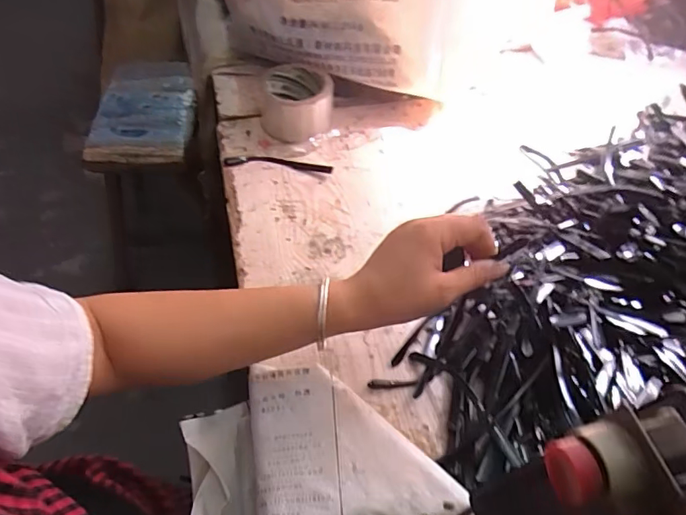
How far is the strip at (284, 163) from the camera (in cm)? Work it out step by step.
Opposite edges: (223, 159), (333, 169)
Real size ≈ 15.6 cm
Apparent size = √((333 − 223)² + (169 − 159)²) = 110 px
Focal length ≈ 490 px
Depth = focal length × real size ÷ apparent size = 490 × 15.6 ÷ 110 = 69.5 cm
